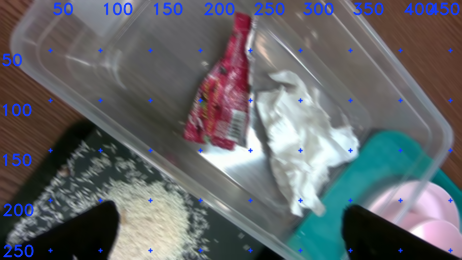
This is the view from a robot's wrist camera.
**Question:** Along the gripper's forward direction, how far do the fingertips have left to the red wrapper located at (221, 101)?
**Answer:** 16 centimetres

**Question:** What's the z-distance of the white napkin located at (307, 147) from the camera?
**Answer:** 26 centimetres

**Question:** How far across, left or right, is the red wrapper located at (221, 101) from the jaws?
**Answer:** left 1 centimetre

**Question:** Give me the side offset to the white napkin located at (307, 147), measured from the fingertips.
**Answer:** right 8 centimetres

